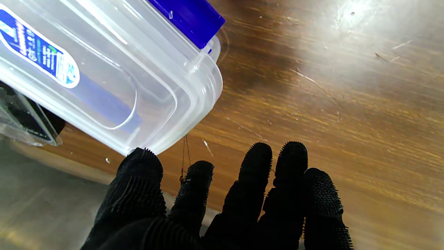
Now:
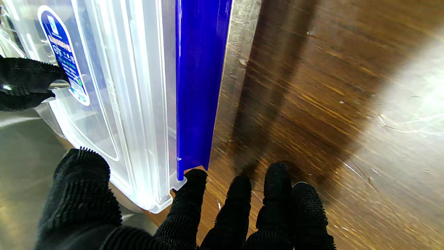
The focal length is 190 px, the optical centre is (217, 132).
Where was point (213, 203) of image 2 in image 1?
[199, 143]
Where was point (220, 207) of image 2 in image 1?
[206, 144]
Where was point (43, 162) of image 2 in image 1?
[25, 182]
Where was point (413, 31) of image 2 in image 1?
out of view
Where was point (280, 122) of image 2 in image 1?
[227, 50]
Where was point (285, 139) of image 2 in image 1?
[234, 63]
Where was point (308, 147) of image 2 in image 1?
[252, 63]
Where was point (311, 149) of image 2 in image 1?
[254, 63]
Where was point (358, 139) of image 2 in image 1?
[280, 42]
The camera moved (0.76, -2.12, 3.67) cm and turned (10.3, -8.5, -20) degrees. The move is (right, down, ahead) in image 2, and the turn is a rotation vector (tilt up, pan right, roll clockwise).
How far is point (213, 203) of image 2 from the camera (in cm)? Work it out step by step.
Match in image 1: (199, 143)
Lens distortion: small
With the camera's turn undone = (199, 143) rotated by (-10.3, 8.5, 20) degrees = (218, 175)
Parallax in y = 175 - 203 = -28 px
Pixels from centre = 175 - 132 = 43 px
Depth = (focal length · move down - pixels from centre · move ahead) / parallax = (190 · (-2.12) - 43 · 3.67) / (-28) = (-402.8 - 157.81) / (-28) = -560.61 / (-28) = 20.0 cm
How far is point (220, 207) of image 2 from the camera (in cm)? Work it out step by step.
Match in image 1: (206, 144)
Lens distortion: small
With the camera's turn undone = (206, 144) rotated by (-10.3, 8.5, 20) degrees = (224, 179)
Parallax in y = 179 - 207 = -28 px
Pixels from centre = 179 - 132 = 47 px
Depth = (focal length · move down - pixels from centre · move ahead) / parallax = (190 · (-2.12) - 47 · 3.67) / (-28) = (-402.8 - 172.49) / (-28) = -575.29 / (-28) = 20.5 cm
